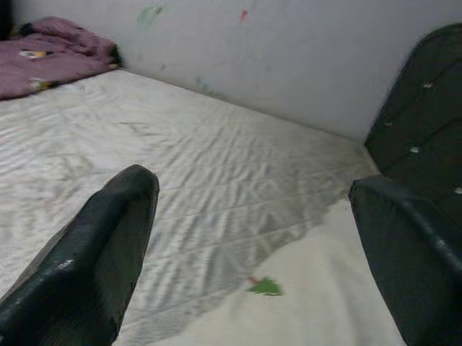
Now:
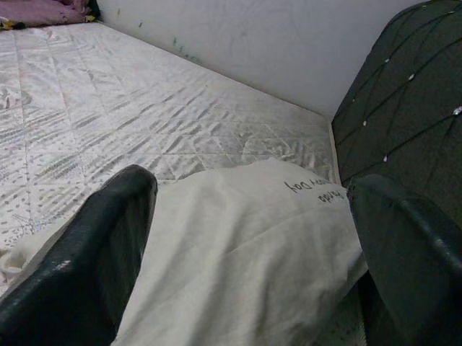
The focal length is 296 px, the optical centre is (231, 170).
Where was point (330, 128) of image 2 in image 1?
[365, 152]
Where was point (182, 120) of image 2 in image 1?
[234, 166]
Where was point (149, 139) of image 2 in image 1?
[213, 193]
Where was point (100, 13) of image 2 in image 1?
[121, 60]
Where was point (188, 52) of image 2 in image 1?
[212, 89]
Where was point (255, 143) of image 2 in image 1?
[306, 180]
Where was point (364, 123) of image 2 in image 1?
[415, 150]
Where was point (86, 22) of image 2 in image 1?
[110, 71]
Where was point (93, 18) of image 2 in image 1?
[115, 66]
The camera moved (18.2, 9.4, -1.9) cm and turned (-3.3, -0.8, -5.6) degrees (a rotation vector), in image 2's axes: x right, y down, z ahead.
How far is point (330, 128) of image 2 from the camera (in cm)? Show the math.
In image 1: (365, 152)
Lens distortion: small
Without the rotation = (365, 152) rotated by (3.3, 0.8, 5.6) degrees = (373, 148)
Disparity in x = 373 - 330 = 43 px
Pixels from centre = 373 - 231 = 142 px
Depth = (focal length · move right - pixels from centre · move ahead) / disparity = (296 · 18.2 - 142 · (-1.9)) / 43 = (5387.2 - (-269.8)) / 43 = 5657 / 43 = 131.6 cm
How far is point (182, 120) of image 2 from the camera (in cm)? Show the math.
In image 1: (234, 166)
Lens distortion: small
Without the rotation = (234, 166) rotated by (3.3, 0.8, 5.6) degrees = (239, 149)
Disparity in x = 239 - 182 = 57 px
Pixels from centre = 239 - 231 = 8 px
Depth = (focal length · move right - pixels from centre · move ahead) / disparity = (296 · 18.2 - 8 · (-1.9)) / 57 = (5387.2 - (-15.2)) / 57 = 5402.4 / 57 = 94.8 cm
